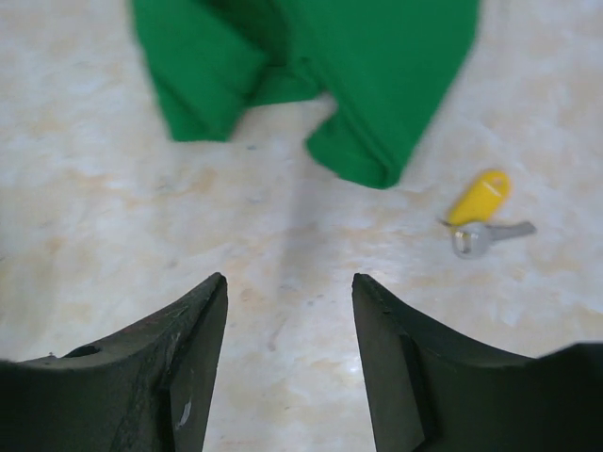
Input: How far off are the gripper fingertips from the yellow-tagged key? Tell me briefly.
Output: About 6.2 inches from the yellow-tagged key.
